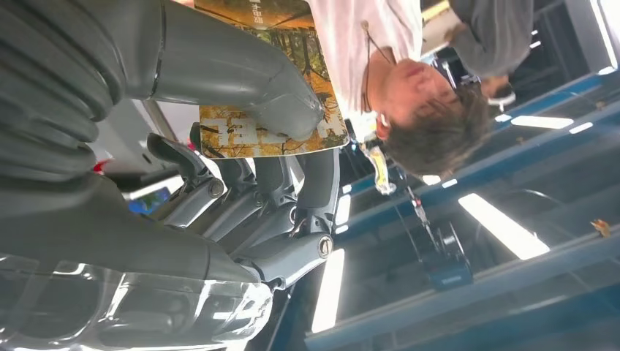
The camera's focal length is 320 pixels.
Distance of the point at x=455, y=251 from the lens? Around 1840 millimetres.
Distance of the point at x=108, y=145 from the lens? Around 1188 millimetres.
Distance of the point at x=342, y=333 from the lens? Around 2206 millimetres.
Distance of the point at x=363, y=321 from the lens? Around 2148 millimetres.
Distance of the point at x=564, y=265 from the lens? Around 1697 millimetres.
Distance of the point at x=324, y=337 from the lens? Around 2258 millimetres.
